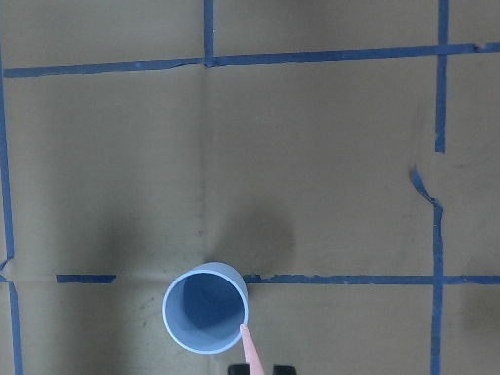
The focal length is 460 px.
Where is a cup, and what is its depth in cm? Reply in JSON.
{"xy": [206, 302], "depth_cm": 52.0}
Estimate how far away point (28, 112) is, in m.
0.526
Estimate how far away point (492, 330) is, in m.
0.488
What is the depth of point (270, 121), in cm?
49.4
